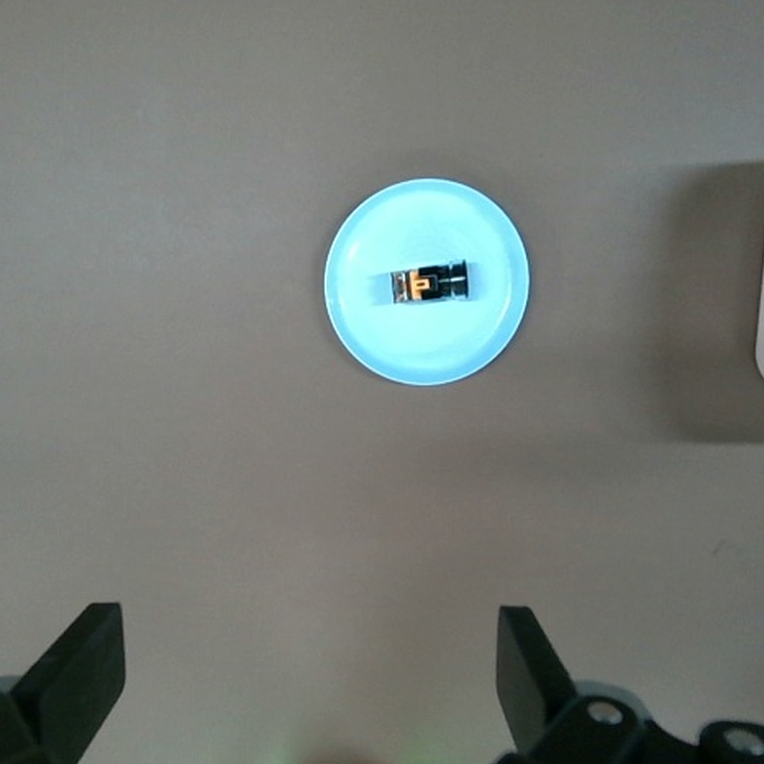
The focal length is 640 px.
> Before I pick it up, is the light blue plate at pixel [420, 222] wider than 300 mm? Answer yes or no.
no
